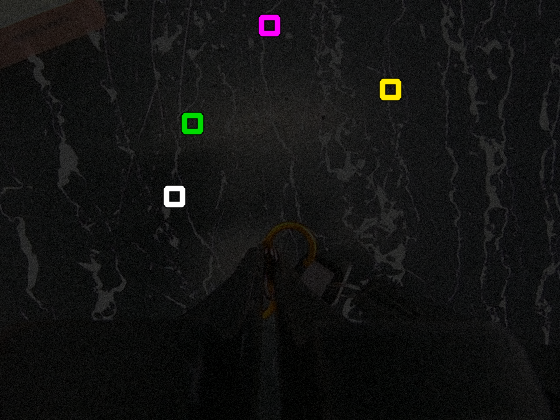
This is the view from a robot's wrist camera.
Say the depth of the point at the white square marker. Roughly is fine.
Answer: 24 cm
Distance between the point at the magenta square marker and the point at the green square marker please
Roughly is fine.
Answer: 8 cm
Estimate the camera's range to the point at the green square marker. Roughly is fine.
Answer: 23 cm
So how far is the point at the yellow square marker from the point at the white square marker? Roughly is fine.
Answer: 18 cm
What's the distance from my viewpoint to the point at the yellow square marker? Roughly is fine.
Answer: 25 cm
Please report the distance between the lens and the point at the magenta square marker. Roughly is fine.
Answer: 23 cm
